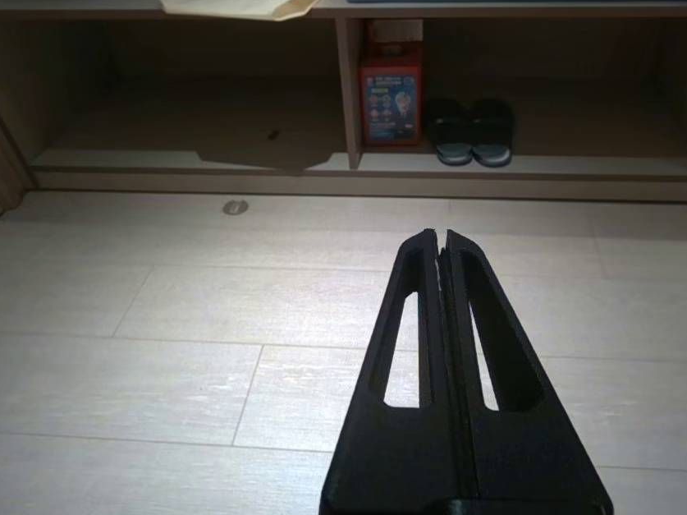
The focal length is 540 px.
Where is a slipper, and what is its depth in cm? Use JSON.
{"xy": [491, 112], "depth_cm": 133.2}
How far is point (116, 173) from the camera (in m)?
1.256
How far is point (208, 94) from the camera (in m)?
1.498
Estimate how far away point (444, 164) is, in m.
1.219
